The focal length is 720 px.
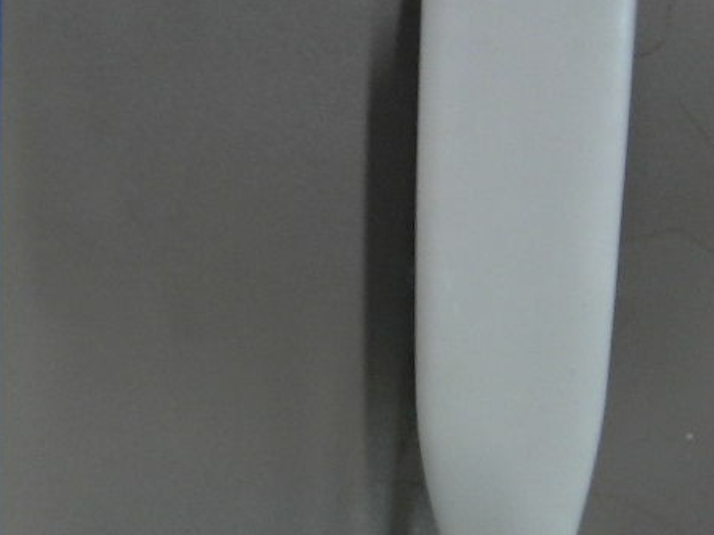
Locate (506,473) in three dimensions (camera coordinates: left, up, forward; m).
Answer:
(-0.034, -0.047, 0.165)

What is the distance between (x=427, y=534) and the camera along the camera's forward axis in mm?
206

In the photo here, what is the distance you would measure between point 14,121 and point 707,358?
0.638 feet

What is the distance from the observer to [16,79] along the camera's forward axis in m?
0.179

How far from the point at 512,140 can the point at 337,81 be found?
51 millimetres

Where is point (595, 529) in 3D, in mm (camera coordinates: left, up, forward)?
(-68, -75, 207)

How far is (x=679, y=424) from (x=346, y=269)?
0.103 metres

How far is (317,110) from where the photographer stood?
0.602 feet

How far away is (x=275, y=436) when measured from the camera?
19.9cm

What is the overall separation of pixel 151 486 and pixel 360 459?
0.059 metres

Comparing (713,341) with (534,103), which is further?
(713,341)

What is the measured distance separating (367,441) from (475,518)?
0.137ft

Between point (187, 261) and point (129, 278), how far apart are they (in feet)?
0.053

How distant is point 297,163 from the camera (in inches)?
7.31

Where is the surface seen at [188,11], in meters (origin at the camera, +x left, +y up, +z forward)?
(0.042, 0.064, 0.178)

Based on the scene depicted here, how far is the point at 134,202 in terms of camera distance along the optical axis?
18.6cm

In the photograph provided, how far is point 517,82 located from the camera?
0.504 ft

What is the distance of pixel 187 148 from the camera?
184 mm

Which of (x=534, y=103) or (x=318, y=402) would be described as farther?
(x=318, y=402)

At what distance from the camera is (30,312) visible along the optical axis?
0.625 feet

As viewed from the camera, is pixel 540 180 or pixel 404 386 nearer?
pixel 540 180
